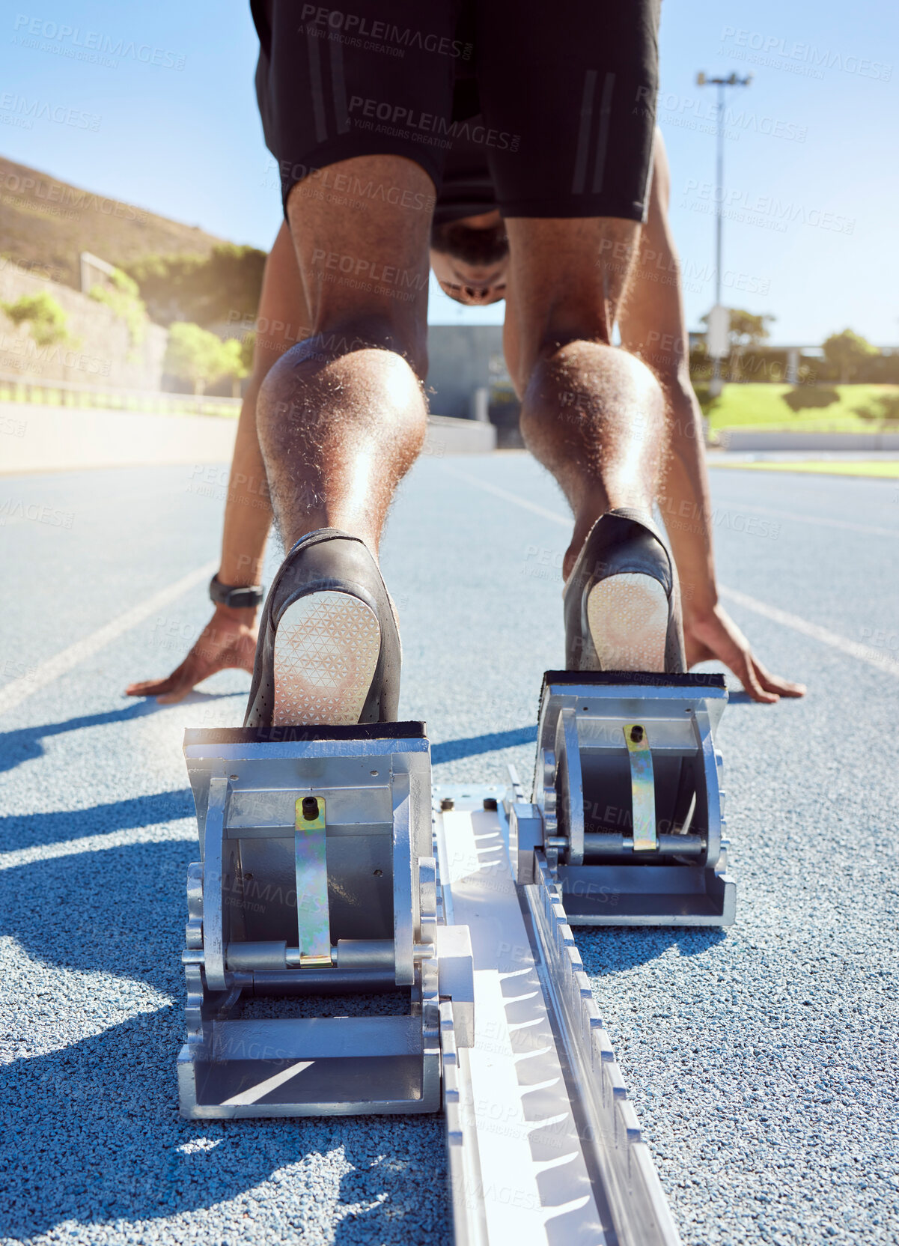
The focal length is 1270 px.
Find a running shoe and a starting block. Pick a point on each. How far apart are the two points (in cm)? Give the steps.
Running shoe: pixel (326, 638), depth ~ 66.3 cm
Starting block: pixel (317, 925), depth ~ 66.1 cm
Difference across the image ~ 15.0 cm
Depth difference = 66.3 - 66.1 = 0.2 cm
Total distance = sqrt(difference across the image**2 + depth difference**2) = sqrt(15.0**2 + 0.2**2) = 15.0 cm
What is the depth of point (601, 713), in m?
0.785
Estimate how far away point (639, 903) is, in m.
0.801
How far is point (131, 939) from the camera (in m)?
0.785
